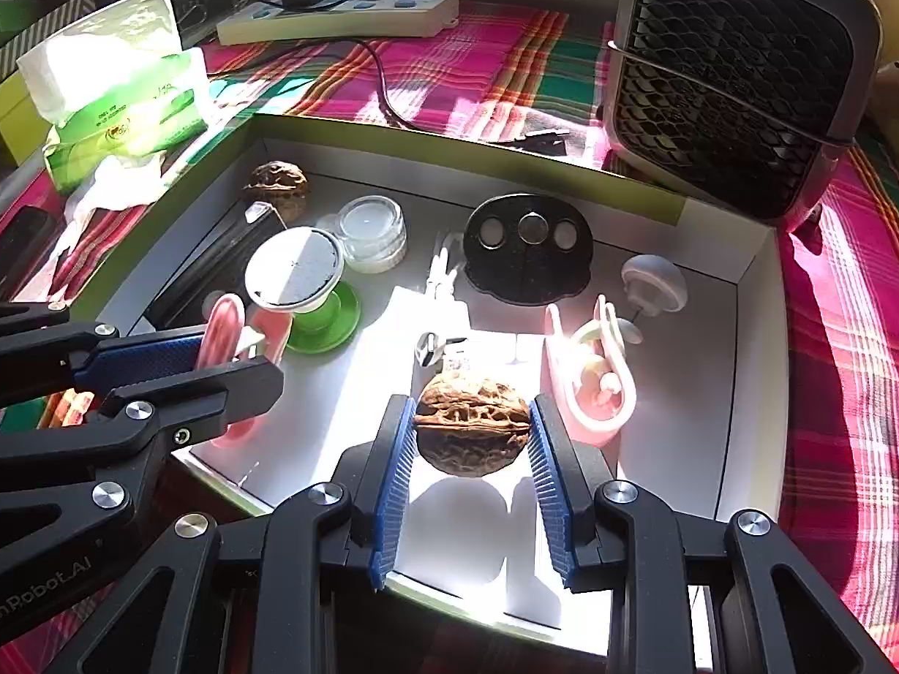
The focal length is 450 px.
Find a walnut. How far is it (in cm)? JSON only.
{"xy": [471, 422], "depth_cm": 10.5}
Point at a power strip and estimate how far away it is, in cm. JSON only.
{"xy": [415, 13], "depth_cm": 31.6}
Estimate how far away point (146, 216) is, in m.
0.153
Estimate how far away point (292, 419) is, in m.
0.137
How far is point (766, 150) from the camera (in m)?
0.148
